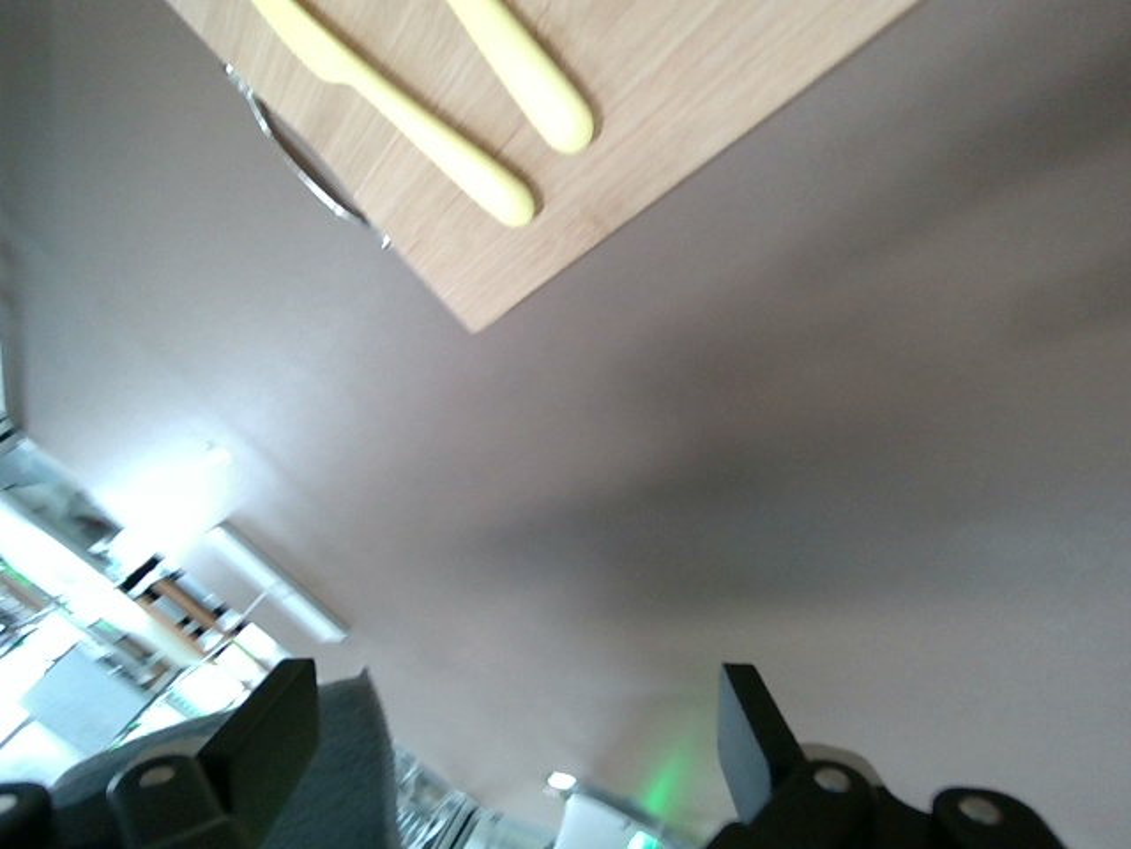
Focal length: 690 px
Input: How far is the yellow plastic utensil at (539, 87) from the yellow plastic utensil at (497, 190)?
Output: approximately 4.9 centimetres
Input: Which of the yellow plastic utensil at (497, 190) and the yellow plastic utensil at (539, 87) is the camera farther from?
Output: the yellow plastic utensil at (497, 190)
